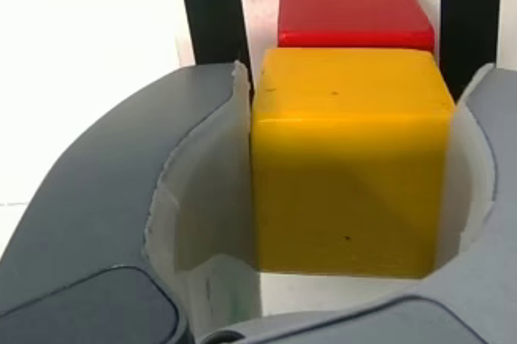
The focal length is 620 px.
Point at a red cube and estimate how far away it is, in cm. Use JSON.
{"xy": [357, 15], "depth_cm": 16.6}
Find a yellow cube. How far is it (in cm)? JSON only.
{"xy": [346, 160], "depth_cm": 11.5}
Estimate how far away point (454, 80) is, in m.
0.204
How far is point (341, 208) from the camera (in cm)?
12.0
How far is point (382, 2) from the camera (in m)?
0.176
